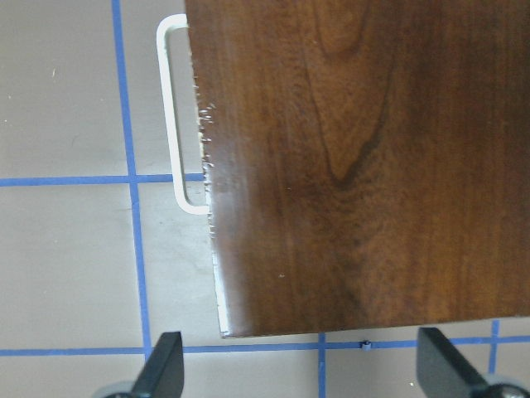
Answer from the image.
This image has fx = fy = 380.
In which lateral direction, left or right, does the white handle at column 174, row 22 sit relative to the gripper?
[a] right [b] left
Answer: [b] left
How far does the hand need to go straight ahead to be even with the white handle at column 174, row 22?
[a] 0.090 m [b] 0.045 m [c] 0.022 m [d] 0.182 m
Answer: [d] 0.182 m
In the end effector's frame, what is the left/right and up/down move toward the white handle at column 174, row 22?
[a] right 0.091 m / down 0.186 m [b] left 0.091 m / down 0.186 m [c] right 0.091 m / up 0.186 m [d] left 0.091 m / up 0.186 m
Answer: [d] left 0.091 m / up 0.186 m
